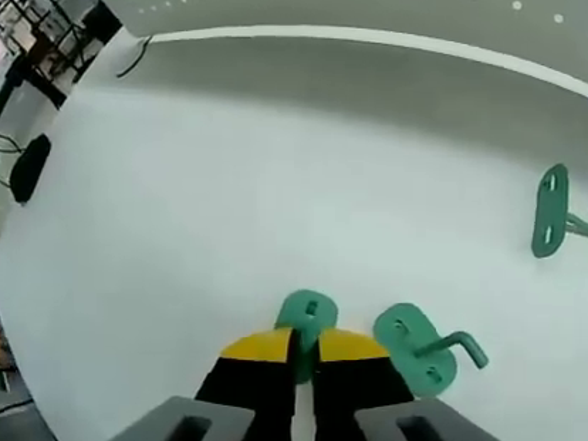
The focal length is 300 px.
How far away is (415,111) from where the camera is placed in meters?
0.148

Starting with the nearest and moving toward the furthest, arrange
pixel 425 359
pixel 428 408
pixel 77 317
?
pixel 428 408, pixel 425 359, pixel 77 317

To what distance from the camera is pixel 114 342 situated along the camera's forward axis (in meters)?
0.167

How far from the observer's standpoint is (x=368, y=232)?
0.138 meters

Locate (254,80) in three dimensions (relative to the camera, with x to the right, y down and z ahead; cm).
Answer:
(-2.9, -10.0, 19.7)

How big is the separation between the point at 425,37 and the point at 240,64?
14.0 centimetres

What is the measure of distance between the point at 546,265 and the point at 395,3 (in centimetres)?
16.6

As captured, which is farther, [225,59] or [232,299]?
[225,59]

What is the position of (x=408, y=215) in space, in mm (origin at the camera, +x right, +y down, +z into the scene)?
(53, -2, 134)

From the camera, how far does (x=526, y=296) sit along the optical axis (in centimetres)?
10.2

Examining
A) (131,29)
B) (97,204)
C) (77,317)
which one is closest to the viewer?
(77,317)

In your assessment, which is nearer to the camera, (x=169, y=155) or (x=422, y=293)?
(x=422, y=293)

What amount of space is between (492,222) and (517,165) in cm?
3.5

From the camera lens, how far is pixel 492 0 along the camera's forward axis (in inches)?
3.96

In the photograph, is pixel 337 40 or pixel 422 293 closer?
pixel 422 293

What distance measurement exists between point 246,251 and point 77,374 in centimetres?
18.7

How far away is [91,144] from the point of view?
255 mm

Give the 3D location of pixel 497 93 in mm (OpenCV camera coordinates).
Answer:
(119, -71, 133)

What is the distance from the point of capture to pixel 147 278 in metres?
0.173

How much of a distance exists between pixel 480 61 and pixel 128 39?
0.441 metres

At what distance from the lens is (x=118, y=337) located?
0.167 metres

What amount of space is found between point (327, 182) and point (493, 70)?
0.422ft

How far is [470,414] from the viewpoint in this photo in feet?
0.311
